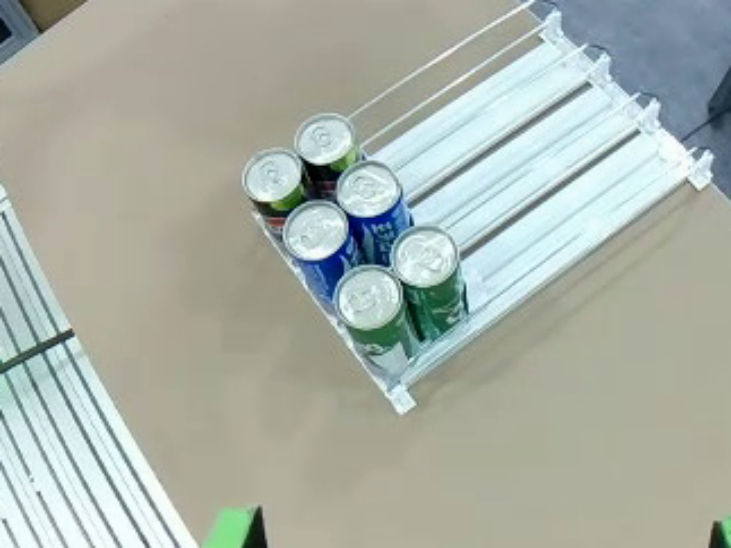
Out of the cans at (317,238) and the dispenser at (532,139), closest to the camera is the cans.
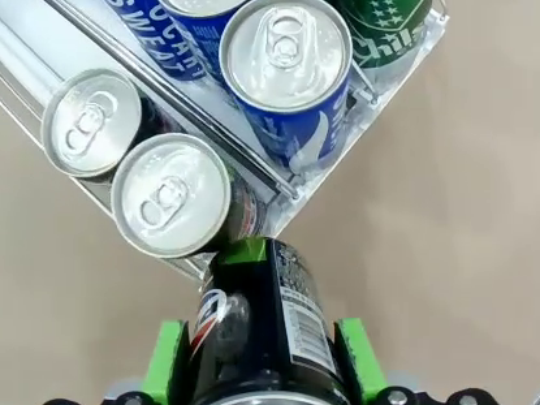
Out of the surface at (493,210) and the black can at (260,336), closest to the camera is the black can at (260,336).
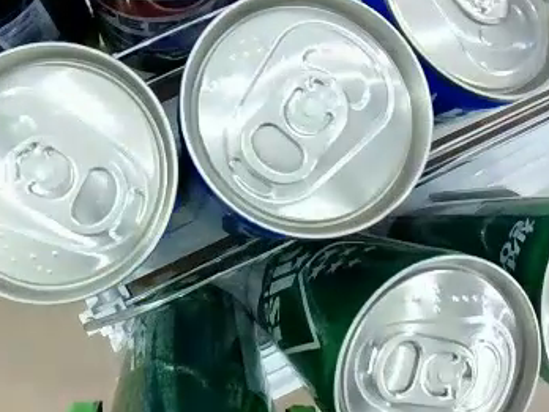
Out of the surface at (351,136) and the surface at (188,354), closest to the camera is the surface at (351,136).
